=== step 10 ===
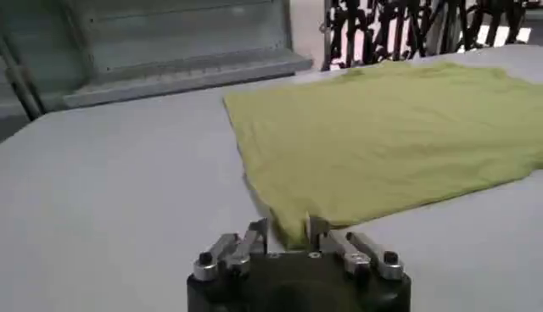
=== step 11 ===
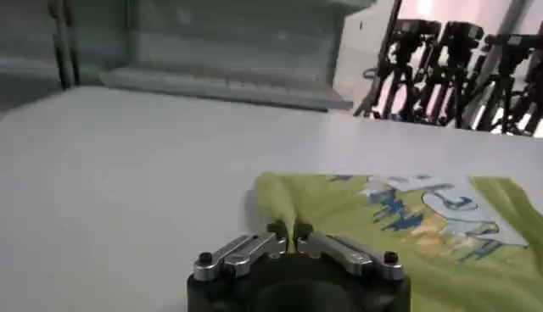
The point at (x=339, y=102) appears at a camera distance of 1.077 m.
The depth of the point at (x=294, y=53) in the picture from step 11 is 1.328 m.
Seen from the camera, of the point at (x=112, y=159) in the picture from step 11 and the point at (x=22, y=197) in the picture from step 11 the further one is the point at (x=112, y=159) in the picture from step 11.
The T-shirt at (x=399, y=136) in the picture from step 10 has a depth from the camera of 0.353 m.
